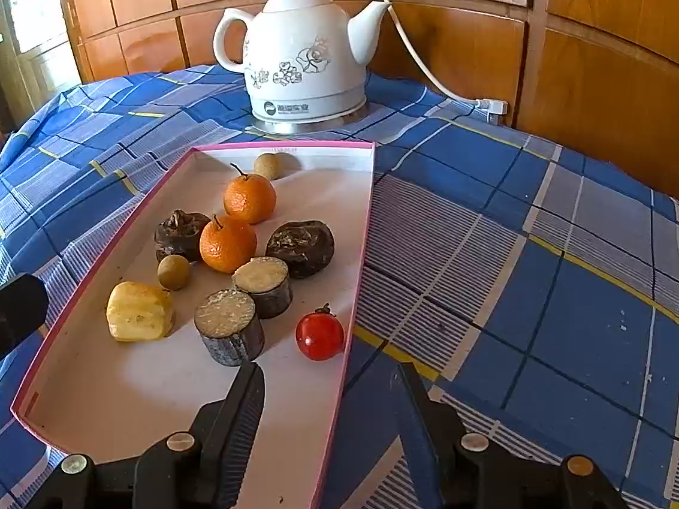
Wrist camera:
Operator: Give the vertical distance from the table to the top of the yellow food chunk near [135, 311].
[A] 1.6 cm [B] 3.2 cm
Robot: B
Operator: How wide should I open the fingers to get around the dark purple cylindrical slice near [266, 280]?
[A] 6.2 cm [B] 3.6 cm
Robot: B
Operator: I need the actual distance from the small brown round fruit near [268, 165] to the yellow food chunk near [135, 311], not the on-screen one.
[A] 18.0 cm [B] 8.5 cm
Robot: A
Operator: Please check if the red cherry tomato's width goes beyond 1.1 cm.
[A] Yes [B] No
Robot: A
